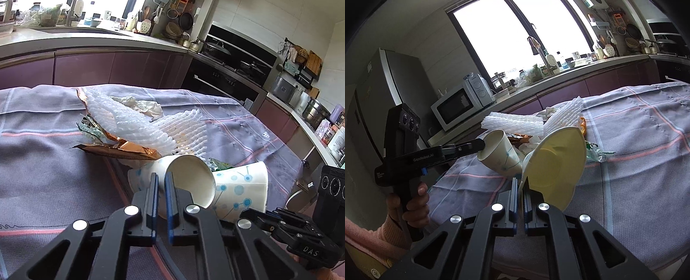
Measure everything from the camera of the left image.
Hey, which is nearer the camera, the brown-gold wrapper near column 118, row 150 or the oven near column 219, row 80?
Pretty sure it's the brown-gold wrapper.
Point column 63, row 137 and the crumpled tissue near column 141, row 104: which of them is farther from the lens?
The crumpled tissue near column 141, row 104, I'd say.
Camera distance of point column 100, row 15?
About 94.7 cm.
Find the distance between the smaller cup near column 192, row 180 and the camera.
The camera is 14.3 cm from the smaller cup near column 192, row 180.
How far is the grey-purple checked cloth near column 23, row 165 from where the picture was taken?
Looks like 14.4 cm.
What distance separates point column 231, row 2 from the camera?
Looks like 150.6 cm.
